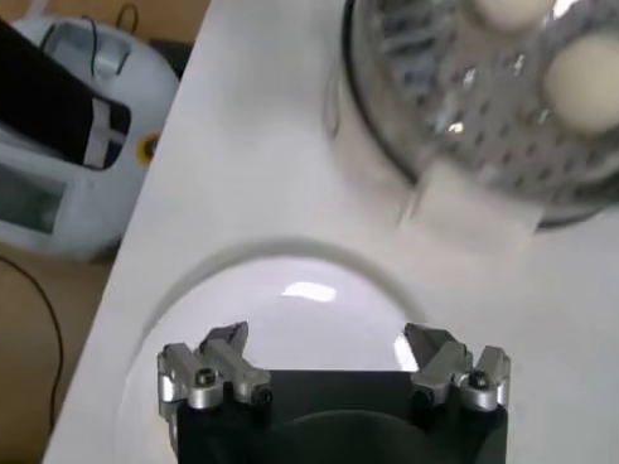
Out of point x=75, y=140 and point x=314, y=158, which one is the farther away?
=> point x=75, y=140
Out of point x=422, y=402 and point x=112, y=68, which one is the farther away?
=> point x=112, y=68
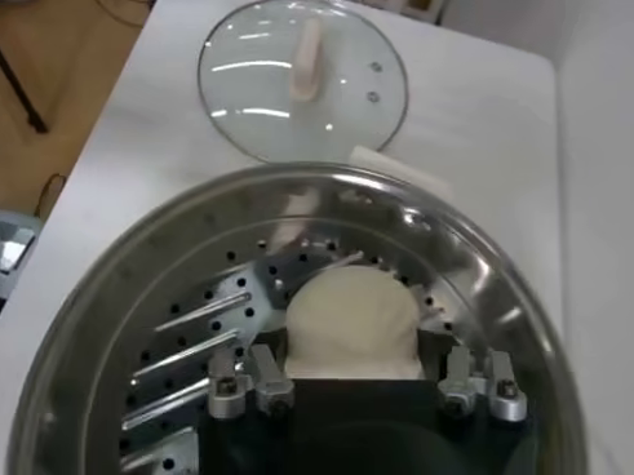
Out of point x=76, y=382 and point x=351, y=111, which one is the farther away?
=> point x=351, y=111
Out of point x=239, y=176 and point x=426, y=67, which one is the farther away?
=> point x=426, y=67
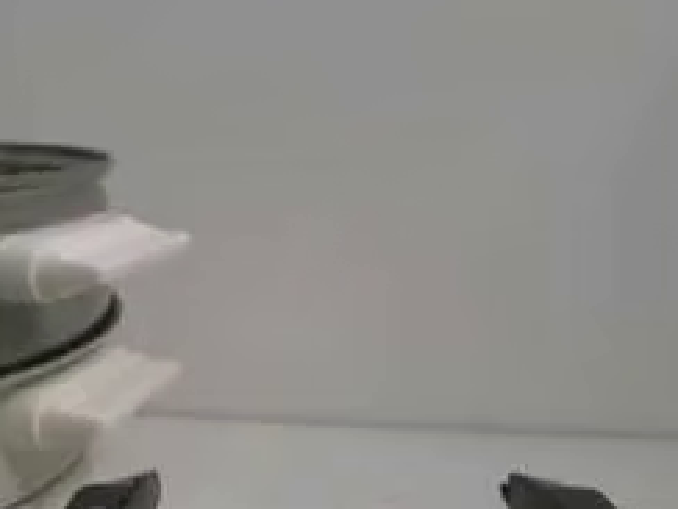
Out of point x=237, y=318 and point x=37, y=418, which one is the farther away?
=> point x=237, y=318
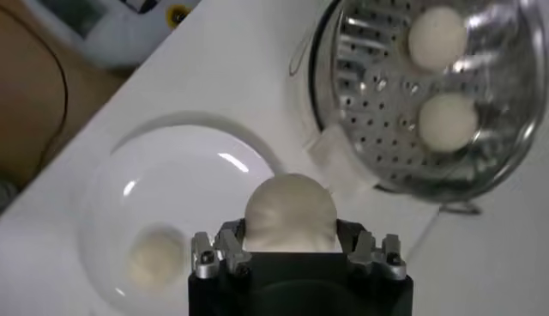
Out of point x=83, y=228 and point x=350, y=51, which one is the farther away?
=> point x=83, y=228
